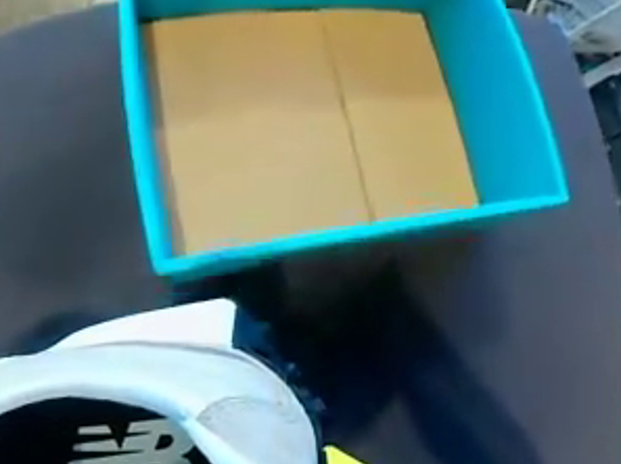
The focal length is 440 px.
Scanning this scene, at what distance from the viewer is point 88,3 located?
1.195m

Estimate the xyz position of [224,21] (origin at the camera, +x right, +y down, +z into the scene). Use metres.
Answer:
(-0.094, -0.240, 0.452)

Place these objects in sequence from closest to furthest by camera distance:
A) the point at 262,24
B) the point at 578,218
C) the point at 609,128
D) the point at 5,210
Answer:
the point at 5,210 → the point at 262,24 → the point at 578,218 → the point at 609,128

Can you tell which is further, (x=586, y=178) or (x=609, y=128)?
(x=609, y=128)

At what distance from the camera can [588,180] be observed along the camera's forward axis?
22.90 inches

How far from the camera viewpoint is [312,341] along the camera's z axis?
432 mm

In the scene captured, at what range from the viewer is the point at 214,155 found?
1.402 ft

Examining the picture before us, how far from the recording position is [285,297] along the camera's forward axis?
0.431 m

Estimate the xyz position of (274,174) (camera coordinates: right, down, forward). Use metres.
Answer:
(-0.035, -0.058, 0.441)

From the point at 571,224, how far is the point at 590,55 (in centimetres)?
126.6

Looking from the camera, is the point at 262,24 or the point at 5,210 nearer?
the point at 5,210

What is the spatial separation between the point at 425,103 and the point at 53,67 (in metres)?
0.430

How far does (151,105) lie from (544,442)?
0.643 metres

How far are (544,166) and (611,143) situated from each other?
135.4 centimetres

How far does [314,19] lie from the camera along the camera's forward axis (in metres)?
0.484

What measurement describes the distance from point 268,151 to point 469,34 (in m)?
0.273

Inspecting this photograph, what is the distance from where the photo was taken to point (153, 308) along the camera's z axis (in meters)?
0.396

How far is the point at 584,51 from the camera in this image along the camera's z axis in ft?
4.207

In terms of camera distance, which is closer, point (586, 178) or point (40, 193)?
point (40, 193)

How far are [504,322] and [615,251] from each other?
0.275 metres

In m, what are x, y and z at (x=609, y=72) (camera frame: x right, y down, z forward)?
(1.098, -0.632, 1.283)

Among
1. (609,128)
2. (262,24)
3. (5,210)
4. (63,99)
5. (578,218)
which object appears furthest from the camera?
(609,128)

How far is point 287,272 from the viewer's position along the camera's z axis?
436 millimetres
